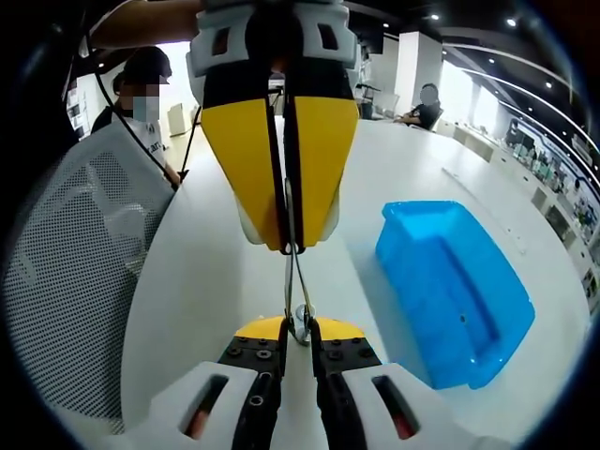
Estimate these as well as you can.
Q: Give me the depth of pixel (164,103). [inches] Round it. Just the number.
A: 101
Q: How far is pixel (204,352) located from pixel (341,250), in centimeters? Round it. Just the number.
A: 15
